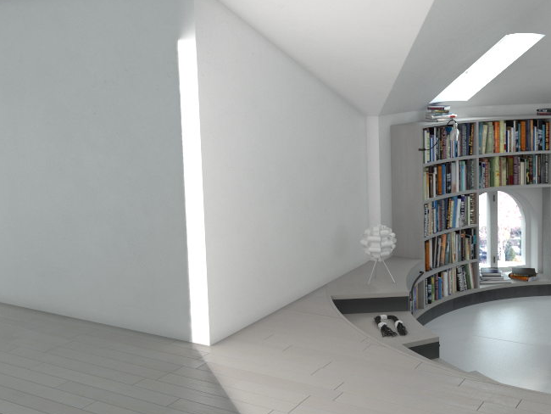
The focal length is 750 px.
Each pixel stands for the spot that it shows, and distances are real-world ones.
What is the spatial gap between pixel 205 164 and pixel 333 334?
5.23 feet

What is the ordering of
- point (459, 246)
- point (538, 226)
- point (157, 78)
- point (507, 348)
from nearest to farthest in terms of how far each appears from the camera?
point (157, 78) → point (507, 348) → point (459, 246) → point (538, 226)

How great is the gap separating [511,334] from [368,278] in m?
1.60

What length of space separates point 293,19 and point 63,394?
298cm

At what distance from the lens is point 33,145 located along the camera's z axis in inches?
247

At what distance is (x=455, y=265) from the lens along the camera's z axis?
8.13 metres

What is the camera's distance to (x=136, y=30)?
5.46 meters

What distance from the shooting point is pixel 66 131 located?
6.04 m

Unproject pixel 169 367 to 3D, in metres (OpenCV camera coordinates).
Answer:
(-0.71, 1.08, 5.22)

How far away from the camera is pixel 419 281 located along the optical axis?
25.0 feet

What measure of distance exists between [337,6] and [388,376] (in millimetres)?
2484

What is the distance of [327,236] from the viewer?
22.8 ft

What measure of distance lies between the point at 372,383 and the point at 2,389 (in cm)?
236

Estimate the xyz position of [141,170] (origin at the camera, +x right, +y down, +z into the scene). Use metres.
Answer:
(-0.99, -0.27, 5.66)

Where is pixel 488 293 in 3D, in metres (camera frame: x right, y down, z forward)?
(2.39, 0.96, 8.42)

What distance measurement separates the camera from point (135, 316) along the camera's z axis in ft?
19.5

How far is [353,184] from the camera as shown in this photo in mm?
7286

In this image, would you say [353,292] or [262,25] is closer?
[262,25]

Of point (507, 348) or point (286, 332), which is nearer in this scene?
point (286, 332)

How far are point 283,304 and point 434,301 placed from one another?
2.27m

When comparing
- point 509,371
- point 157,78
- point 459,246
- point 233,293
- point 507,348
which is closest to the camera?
point 157,78

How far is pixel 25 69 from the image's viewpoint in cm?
618
